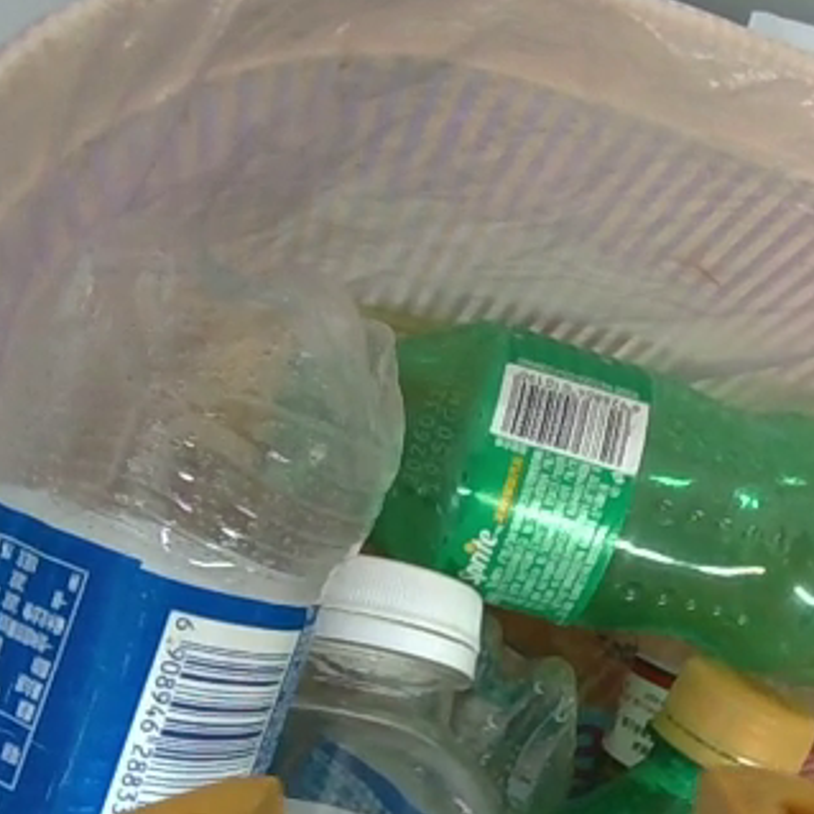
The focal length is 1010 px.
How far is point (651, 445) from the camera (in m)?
0.207
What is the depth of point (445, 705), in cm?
20.0
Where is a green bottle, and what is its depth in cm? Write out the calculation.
Position in the image: (687, 509)
Endpoints: (611, 630), (684, 383)
Size in the image = √((684 - 611)² + (630 - 383)²) = 258 px
Real size ≈ 5.6 cm
Depth = focal length · real size / size in the image = 1010 · 5.6 / 258 = 21.9 cm
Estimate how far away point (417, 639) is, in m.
0.188
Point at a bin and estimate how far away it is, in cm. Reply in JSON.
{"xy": [687, 77], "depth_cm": 16.4}
